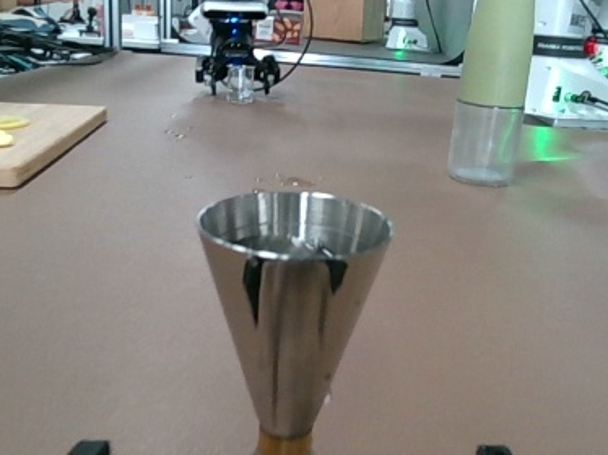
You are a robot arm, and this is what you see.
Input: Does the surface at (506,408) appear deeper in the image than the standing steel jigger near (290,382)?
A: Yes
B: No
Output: A
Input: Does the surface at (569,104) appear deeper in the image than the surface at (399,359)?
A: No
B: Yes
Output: B
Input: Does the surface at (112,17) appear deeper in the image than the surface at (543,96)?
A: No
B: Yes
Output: B
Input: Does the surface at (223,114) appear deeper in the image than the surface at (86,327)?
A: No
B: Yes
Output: B
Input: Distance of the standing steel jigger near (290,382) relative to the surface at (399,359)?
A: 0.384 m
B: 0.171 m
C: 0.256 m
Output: B
